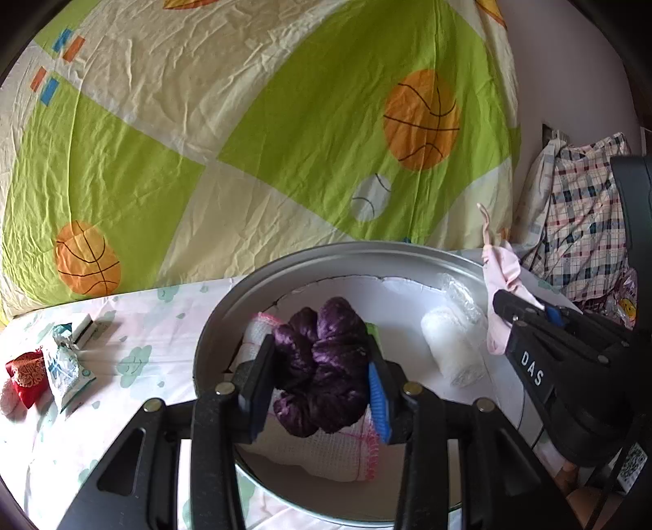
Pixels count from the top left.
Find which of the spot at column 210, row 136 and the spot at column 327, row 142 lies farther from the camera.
Given the spot at column 210, row 136 and the spot at column 327, row 142, the farther one from the lens is the spot at column 327, row 142.

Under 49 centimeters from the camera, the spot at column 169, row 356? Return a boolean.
true

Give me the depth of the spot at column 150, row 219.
The camera sees the spot at column 150, row 219 at a depth of 27.4 centimeters.

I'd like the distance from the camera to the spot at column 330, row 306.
From the lens, the spot at column 330, row 306 is about 11.1 centimeters away.

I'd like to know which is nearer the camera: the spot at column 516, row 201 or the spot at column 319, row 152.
The nearer to the camera, of the spot at column 516, row 201 and the spot at column 319, row 152, is the spot at column 319, row 152.

